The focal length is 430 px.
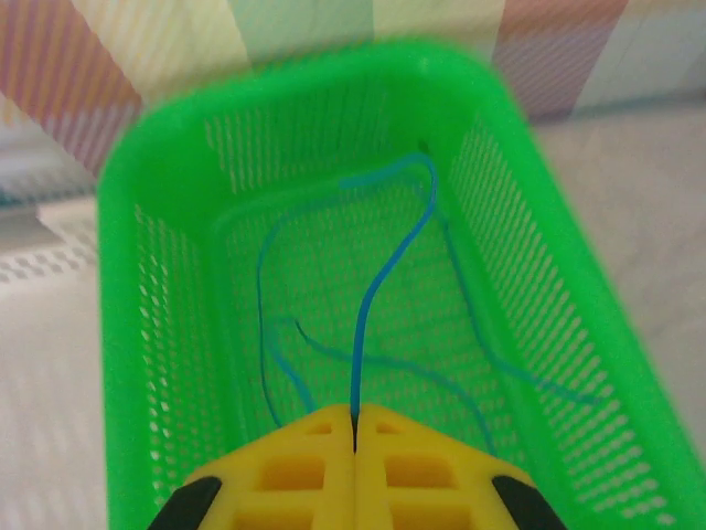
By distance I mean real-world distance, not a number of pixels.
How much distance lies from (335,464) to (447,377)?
246mm

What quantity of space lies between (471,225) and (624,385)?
15.0 cm

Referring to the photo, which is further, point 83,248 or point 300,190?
point 300,190

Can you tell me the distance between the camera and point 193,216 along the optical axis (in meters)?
0.34

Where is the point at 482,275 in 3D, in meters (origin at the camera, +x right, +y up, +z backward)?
(0.097, -0.006, -0.313)

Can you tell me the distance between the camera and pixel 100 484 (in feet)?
0.97

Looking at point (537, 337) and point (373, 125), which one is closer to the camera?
point (537, 337)

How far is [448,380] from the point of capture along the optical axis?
0.30 metres

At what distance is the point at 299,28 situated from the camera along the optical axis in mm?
283

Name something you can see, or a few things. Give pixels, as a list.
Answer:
- blue cable (362, 331)

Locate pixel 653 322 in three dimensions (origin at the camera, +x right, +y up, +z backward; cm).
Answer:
(21.7, -4.0, -30.5)

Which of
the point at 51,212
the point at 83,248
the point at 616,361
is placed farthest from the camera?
the point at 83,248

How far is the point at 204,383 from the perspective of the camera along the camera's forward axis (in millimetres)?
286

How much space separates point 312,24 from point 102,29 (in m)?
0.13

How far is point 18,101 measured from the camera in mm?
308

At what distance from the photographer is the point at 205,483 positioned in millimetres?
63

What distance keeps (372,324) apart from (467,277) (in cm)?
7.8

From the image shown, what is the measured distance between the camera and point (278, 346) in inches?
12.48
